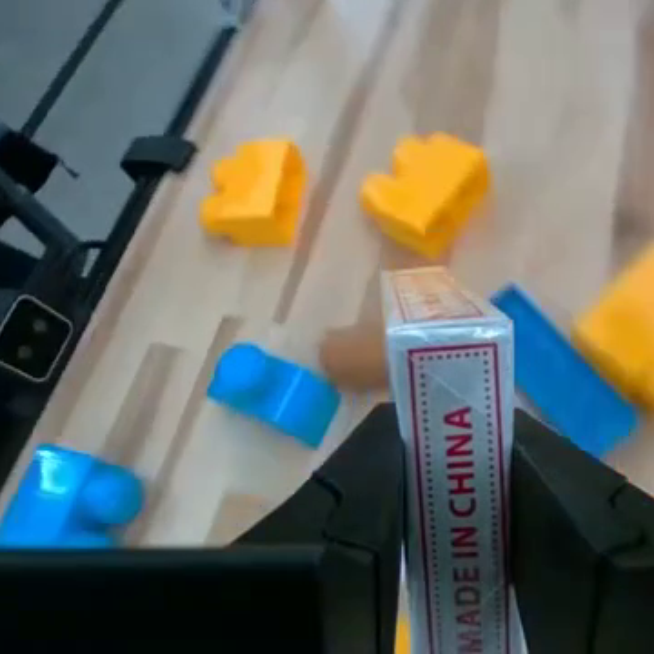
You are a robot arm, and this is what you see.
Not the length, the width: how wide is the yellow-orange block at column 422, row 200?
5.7 centimeters

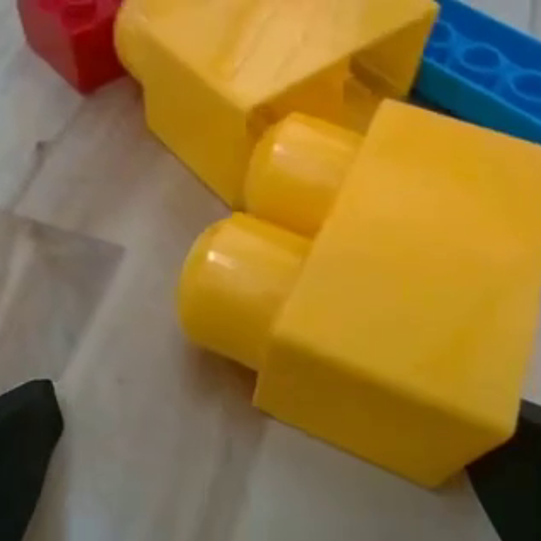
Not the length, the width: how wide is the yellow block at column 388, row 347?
5.3 centimeters

